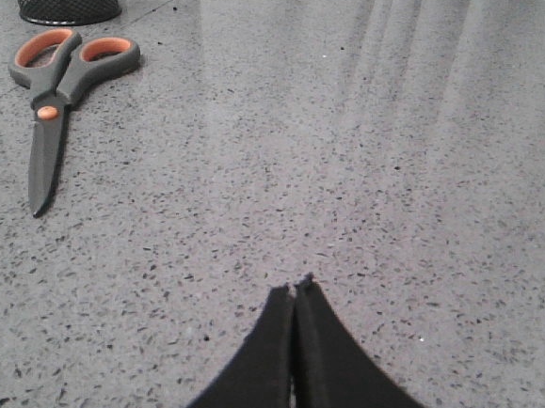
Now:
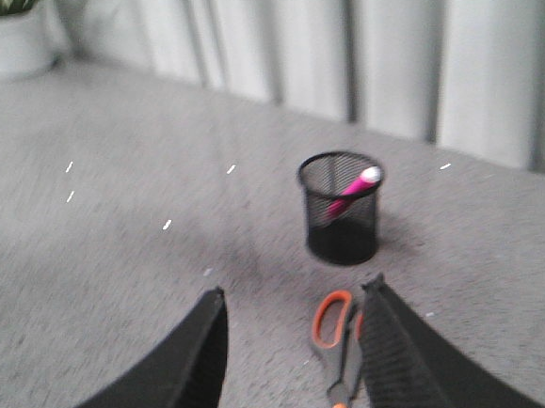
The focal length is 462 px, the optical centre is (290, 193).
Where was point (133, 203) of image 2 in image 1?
out of view
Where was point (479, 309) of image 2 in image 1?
[238, 42]
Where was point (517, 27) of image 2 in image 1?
out of view
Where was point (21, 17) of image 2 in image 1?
out of view
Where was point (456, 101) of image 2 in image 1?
out of view
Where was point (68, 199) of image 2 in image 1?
out of view
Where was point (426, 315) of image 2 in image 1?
[178, 49]
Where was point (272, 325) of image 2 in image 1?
out of view
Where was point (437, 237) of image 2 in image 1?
[193, 4]
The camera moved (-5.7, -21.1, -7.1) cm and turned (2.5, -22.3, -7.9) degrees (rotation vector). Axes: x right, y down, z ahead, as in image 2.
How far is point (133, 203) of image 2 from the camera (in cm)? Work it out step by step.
In image 1: out of view, so can't triangulate
Estimated depth ≈ 61.6 cm
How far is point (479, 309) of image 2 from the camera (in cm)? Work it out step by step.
In image 1: (238, 42)
Lens distortion: small
Corrected for the turn = (238, 42) rotated by (-2.5, 22.3, 7.9) degrees = (441, 65)
Parallax in y = 65 - 309 = -244 px
Pixels from centre = 65 - 193 = -128 px
Depth = (focal length × move down - pixels from centre × move ahead) / parallax = (462 × (-21.1) - (-128) × (-7.1)) / (-244) = (-9748.2 - 908.8) / (-244) = -10657 / (-244) = 43.7 cm
